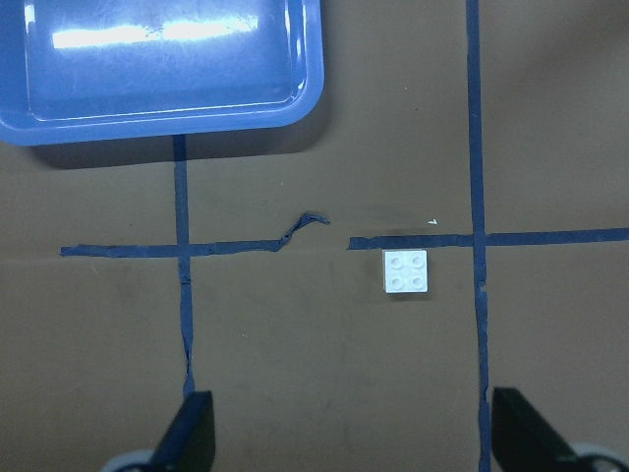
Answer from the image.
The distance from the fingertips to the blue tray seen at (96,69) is 13.6 in.
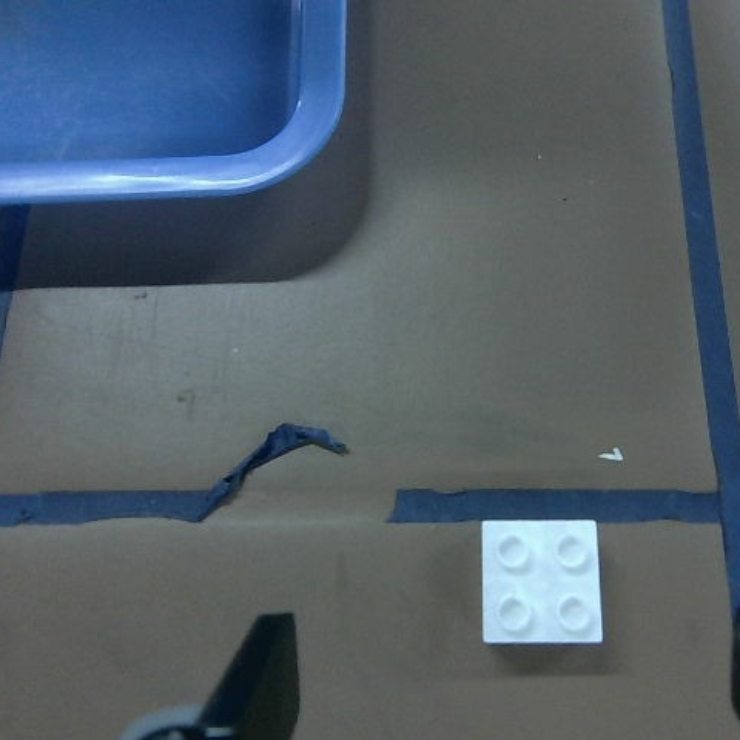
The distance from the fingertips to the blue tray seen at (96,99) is 9.4 in.
